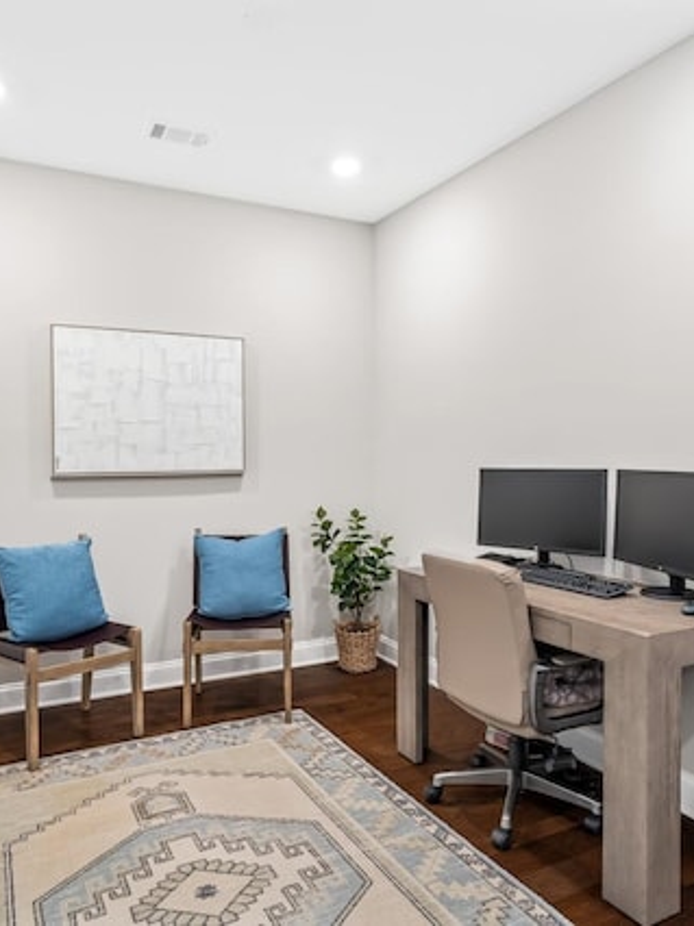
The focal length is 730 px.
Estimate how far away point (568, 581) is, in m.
2.633
